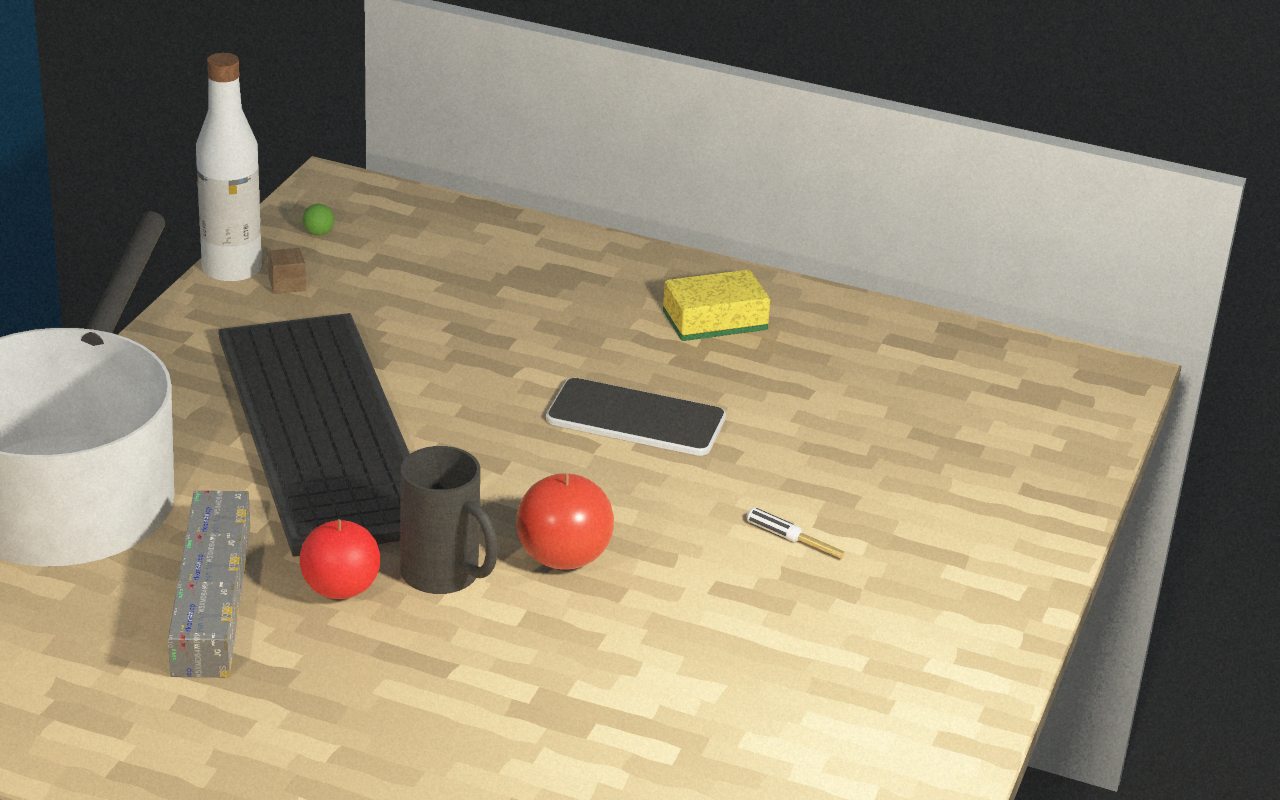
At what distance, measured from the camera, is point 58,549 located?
2147 mm

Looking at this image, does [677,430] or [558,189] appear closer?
[677,430]

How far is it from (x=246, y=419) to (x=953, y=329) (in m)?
0.71

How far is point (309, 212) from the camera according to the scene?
262.1 cm

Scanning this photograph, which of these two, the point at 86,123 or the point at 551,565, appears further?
the point at 86,123

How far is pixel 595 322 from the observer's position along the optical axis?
8.287 feet

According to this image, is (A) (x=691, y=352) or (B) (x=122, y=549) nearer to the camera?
(B) (x=122, y=549)

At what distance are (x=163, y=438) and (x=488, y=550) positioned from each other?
11.97 inches

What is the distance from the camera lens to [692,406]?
7.858 ft

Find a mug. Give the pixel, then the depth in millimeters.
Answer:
[443, 521], 2111 millimeters

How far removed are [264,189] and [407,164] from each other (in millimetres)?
1231

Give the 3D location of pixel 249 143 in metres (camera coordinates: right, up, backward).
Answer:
(-0.382, 0.251, -2.490)

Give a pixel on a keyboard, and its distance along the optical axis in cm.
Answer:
(319, 424), 232.3 cm

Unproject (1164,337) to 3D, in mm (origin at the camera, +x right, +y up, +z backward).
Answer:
(553, 66, -2684)

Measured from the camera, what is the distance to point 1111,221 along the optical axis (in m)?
2.64

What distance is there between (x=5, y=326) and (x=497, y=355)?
132.4 cm

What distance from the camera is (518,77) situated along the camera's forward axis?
2.82 metres

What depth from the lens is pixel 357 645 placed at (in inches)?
82.31

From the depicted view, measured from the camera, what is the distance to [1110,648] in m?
2.91
